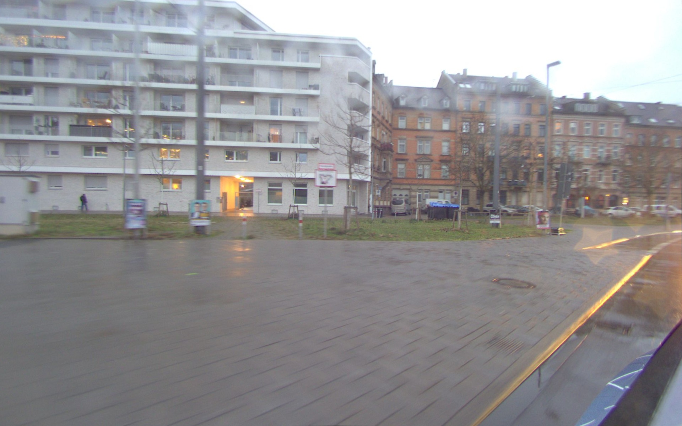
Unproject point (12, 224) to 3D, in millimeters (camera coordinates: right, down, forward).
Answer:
(-10236, 480, 11141)

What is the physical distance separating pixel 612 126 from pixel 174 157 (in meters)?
66.2

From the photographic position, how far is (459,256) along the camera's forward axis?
30.0 ft

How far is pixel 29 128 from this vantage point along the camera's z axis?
36.0 m

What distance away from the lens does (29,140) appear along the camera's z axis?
116 feet

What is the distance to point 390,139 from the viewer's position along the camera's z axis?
53.1m

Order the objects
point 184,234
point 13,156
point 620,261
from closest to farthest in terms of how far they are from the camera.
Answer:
point 620,261, point 184,234, point 13,156

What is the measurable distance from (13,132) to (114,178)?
32.2 feet

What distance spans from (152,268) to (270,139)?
105 ft

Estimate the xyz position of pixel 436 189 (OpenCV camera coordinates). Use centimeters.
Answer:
(1554, -285, 5475)

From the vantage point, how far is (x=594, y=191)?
57.7m

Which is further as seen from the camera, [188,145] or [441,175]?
[441,175]

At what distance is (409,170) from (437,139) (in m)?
6.40

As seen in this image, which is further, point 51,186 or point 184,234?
point 51,186

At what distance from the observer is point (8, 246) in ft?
29.9

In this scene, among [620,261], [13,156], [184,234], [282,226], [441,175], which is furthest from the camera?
[441,175]

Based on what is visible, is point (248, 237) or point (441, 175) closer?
point (248, 237)

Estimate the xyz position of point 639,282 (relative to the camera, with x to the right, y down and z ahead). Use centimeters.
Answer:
(632, 148, 735)

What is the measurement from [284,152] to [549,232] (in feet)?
85.8

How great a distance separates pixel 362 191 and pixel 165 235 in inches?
1235

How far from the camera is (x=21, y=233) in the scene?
436 inches

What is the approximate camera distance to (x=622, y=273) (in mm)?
8114

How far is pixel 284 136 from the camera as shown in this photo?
123 feet
